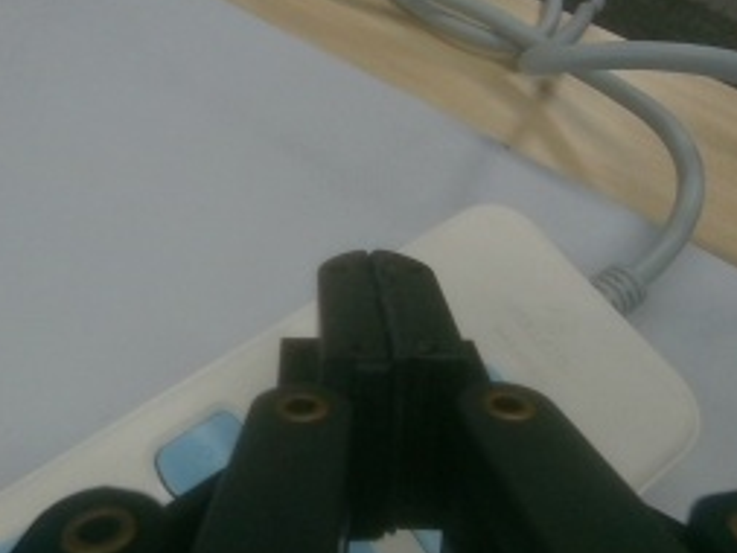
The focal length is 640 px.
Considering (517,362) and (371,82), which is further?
(371,82)

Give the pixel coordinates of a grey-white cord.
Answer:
(639, 59)

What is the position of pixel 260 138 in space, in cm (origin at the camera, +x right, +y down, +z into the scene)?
(-3.5, -4.4, 19.9)

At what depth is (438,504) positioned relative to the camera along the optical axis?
8.2 cm

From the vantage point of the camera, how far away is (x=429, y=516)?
0.269 feet

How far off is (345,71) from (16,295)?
0.127m

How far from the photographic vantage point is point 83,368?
0.522 ft

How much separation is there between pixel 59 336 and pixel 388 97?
0.128 m

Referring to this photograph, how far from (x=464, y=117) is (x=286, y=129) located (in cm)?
7.6

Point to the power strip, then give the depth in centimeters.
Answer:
(514, 336), 14.3 centimeters

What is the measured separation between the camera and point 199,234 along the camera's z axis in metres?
0.181

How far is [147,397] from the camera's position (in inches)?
6.22

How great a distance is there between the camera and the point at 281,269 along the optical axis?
179 millimetres

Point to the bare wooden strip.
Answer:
[715, 187]

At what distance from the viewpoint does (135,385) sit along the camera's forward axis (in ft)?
0.521

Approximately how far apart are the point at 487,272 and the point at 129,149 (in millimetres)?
117

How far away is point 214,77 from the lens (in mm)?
209

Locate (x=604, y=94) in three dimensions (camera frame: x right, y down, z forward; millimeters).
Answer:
(92, -72, 254)

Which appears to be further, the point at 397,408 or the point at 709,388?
the point at 709,388
